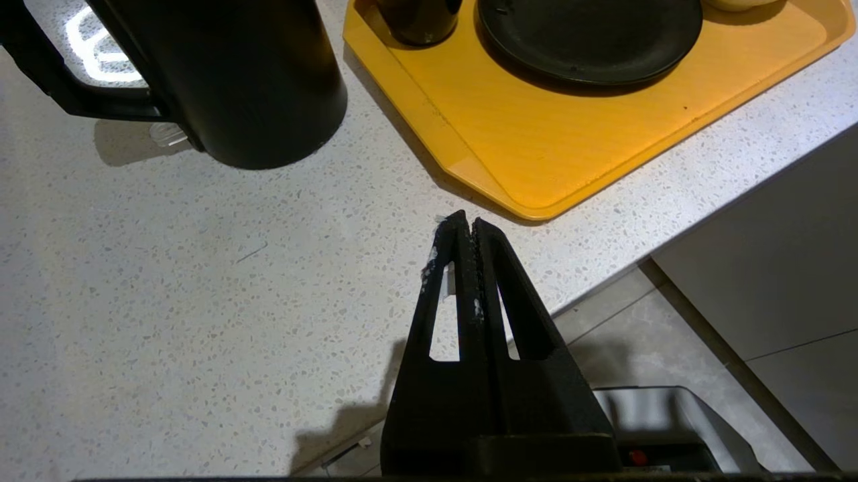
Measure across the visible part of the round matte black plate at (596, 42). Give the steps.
True span: about 17.9 cm
Edges: (491, 42), (695, 42)
Apparent span = 695 - 491 = 204 px
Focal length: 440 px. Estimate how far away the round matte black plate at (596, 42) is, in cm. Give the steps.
Distance from the camera = focal length * true span / apparent span = 440 * 17.9 / 204 = 38.6 cm
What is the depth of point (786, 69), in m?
0.37
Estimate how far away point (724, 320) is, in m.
0.99
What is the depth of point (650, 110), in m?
0.37
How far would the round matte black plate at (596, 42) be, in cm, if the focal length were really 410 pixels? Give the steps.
Distance from the camera = focal length * true span / apparent span = 410 * 17.9 / 204 = 36.0 cm
